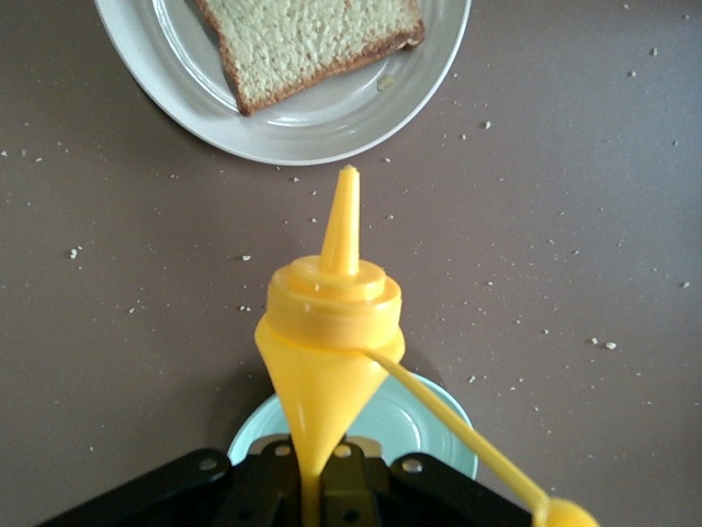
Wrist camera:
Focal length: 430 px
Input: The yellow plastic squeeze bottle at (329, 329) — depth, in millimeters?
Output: 115mm
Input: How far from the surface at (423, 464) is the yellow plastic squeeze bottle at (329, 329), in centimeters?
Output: 4.2cm
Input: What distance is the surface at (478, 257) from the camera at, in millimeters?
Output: 312mm
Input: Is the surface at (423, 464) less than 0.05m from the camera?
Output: no
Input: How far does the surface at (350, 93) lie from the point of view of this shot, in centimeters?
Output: 25.9cm
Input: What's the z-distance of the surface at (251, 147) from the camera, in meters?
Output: 0.243m
